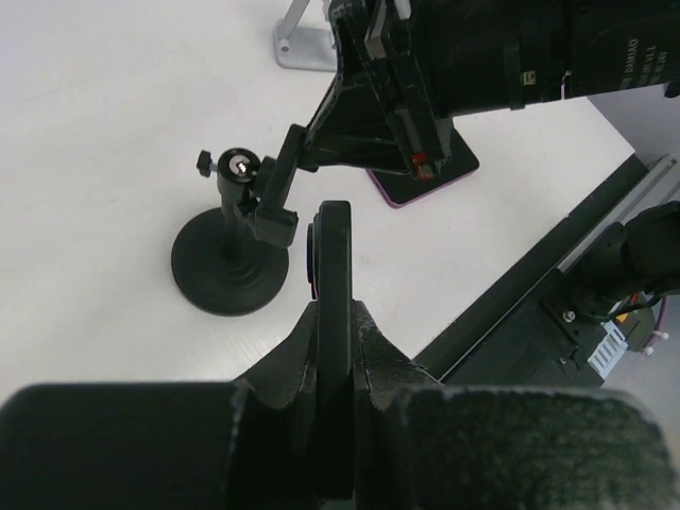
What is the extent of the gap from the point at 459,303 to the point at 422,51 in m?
0.335

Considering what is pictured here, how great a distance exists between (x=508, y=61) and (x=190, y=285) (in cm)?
31.7

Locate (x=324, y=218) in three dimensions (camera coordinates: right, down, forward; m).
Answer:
(-0.005, -0.011, 0.109)

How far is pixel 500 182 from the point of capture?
0.548 metres

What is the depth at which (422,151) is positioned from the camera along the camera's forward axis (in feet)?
0.703

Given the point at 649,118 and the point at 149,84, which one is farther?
the point at 649,118

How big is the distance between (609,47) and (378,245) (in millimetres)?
321

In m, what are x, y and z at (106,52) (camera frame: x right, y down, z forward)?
(-0.260, -0.231, 0.455)

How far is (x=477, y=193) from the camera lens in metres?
0.530

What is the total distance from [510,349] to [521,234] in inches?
5.99

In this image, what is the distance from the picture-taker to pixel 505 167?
559mm

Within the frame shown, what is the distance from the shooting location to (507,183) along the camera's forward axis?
1.804 ft

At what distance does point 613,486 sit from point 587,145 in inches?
28.04

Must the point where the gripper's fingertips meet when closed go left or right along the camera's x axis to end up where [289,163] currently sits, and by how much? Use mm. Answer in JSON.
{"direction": "left", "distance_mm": 30}

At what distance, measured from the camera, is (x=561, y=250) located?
54.0 cm

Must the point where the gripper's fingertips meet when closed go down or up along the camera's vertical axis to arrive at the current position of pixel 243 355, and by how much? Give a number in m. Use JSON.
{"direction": "down", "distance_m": 0.070}

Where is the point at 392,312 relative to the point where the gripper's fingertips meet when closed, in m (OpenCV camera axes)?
(0.055, 0.037, 0.293)

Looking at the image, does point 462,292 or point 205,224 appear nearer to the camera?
point 205,224

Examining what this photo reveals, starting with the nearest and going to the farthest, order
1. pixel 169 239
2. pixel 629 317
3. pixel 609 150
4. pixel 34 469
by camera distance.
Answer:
pixel 34 469
pixel 169 239
pixel 629 317
pixel 609 150

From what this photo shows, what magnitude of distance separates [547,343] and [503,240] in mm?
132

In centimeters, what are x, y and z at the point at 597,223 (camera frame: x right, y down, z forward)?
(35.5, -5.3, 57.5)

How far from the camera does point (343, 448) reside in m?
0.090

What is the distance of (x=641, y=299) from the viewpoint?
47.6cm

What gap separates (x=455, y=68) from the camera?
182mm

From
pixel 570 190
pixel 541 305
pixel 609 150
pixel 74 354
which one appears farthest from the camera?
pixel 609 150

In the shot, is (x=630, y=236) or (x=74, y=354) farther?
(x=630, y=236)

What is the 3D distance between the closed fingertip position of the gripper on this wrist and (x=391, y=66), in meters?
0.107
